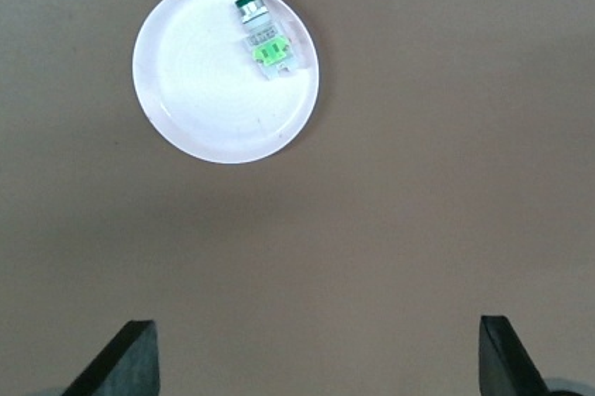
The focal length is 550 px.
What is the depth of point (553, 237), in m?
0.606
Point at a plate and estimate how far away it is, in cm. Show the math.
Location: (206, 96)
Endpoints: (133, 71), (317, 71)
Span in the image = 317 − 133 = 184 px
Actual span ≈ 18.5 cm
Distance = focal length × actual span ÷ span in the image = 550 × 18.5 ÷ 184 = 55.3 cm
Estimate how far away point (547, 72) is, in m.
0.562
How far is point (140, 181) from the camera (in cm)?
58.6
